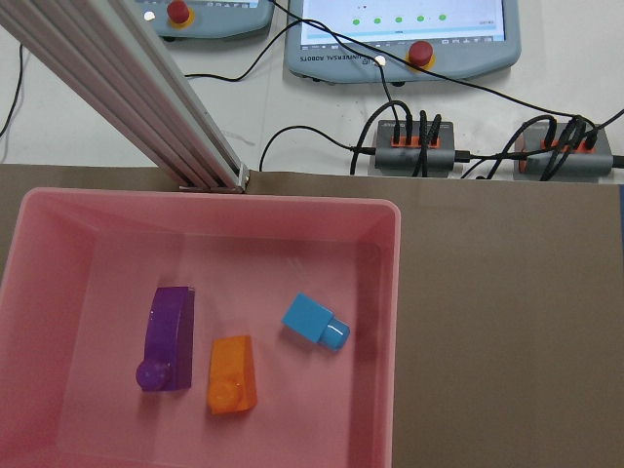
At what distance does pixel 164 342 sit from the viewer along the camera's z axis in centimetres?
40.4

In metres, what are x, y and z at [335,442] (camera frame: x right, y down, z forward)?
(0.020, 0.186, 0.400)

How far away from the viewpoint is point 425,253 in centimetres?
43.6

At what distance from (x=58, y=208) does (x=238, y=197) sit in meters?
0.184

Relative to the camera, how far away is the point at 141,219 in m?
0.440

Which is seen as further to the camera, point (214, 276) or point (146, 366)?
point (214, 276)

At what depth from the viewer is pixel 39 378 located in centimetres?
41.0

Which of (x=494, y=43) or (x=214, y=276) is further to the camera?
(x=494, y=43)

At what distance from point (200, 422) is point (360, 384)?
153mm

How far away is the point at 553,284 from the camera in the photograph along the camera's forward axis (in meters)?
0.415

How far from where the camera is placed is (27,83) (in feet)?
2.261

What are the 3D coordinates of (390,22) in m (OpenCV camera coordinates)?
(0.103, -0.278, 0.598)

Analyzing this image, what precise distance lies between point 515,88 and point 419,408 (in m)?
0.423

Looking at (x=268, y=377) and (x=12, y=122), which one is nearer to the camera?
(x=268, y=377)

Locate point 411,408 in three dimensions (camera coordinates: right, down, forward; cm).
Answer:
(8.8, 15.6, 40.2)

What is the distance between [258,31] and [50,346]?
0.490m

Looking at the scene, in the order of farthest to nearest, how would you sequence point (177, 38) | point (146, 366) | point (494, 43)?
1. point (177, 38)
2. point (494, 43)
3. point (146, 366)

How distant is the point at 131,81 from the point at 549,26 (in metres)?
0.565

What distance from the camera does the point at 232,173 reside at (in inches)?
17.09

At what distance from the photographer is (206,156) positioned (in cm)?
38.2

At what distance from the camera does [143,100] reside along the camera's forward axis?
0.300 meters

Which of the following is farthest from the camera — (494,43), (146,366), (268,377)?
(494,43)

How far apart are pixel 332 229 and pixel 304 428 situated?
7.16 inches
